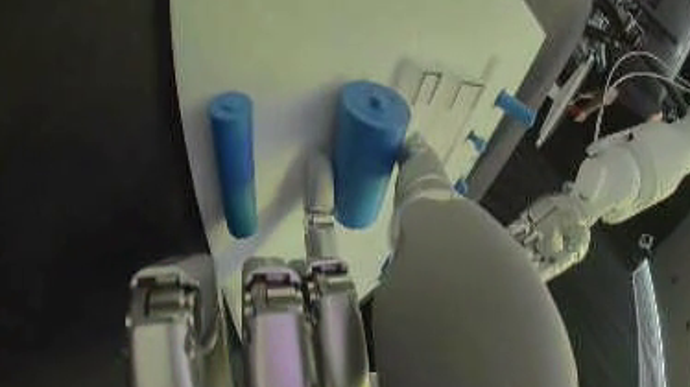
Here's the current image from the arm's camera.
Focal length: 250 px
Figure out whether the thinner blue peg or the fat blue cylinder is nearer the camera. thinner blue peg
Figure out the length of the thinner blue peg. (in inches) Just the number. 1.8
